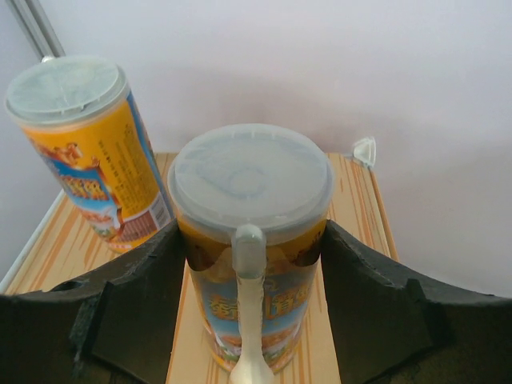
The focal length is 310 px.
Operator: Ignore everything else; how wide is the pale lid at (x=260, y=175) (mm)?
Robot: ~61 millimetres
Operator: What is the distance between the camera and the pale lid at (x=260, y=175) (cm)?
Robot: ~11.6 centimetres
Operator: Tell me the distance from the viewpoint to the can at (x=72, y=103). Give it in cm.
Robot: ~16.2 centimetres
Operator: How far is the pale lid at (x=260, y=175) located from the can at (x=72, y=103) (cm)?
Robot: ~11.5 centimetres
